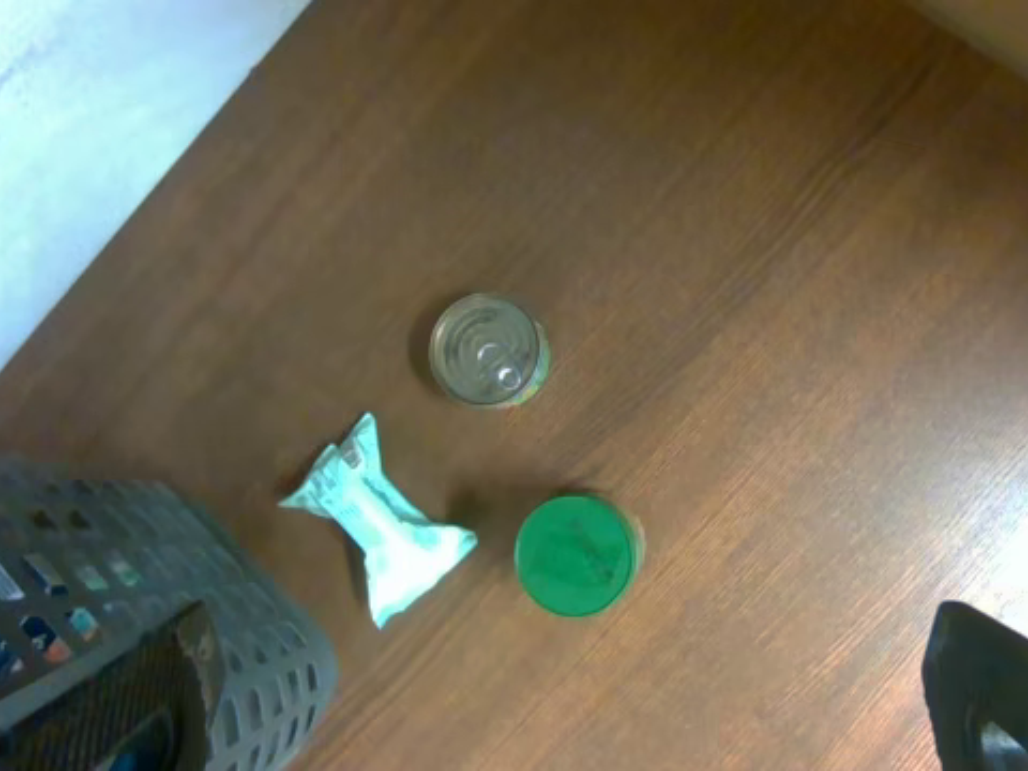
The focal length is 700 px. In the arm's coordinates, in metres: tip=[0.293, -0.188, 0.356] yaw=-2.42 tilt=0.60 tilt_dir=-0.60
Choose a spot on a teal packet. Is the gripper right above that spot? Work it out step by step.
Teal packet: pixel (414, 547)
Where the gripper would land: (671, 519)
Offset right in the image: about -0.161 m
Offset up in the image: about -0.018 m
Image right, in the arm's axes = (cos(yaw), sin(yaw)) = (cos(-2.42), sin(-2.42)) = (-0.751, -0.661)
Image up, in the arm's axes = (-sin(yaw), cos(yaw)) = (0.661, -0.751)
Move = offset right * image right + offset up * image up = -0.161 * (-0.751, -0.661) + (-0.018) * (0.661, -0.751) = (0.109, 0.120) m
New position = tip + move = (0.293, -0.188) + (0.109, 0.120) = (0.402, -0.068) m
Length of the move = sqrt(0.109^2 + 0.120^2) = 0.162 m
Lined up (within 0.02 m)? 0.162 >= 0.02, so no
